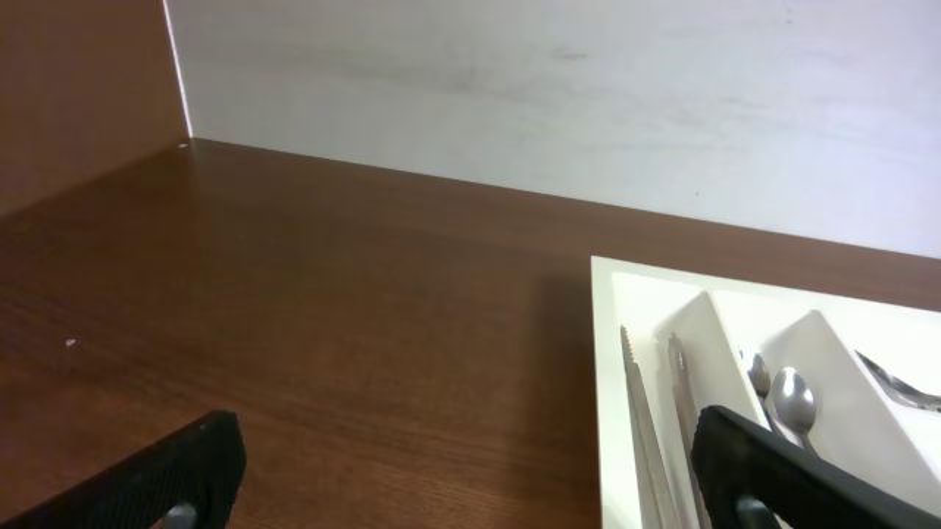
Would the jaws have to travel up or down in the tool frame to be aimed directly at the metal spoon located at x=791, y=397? For pointing at the metal spoon located at x=791, y=397, the required vertical shift in the tool frame is down.
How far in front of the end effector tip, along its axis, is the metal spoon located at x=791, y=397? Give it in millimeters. Looks like 185 millimeters.
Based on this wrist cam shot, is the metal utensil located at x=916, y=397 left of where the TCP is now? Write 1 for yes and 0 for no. 0
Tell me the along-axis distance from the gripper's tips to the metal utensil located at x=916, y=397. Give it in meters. Approximately 0.191 meters.
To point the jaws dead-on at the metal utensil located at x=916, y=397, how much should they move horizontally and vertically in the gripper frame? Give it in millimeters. The gripper should go 317 millimeters right and 160 millimeters down.
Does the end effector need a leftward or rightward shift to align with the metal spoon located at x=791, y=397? My answer: right.
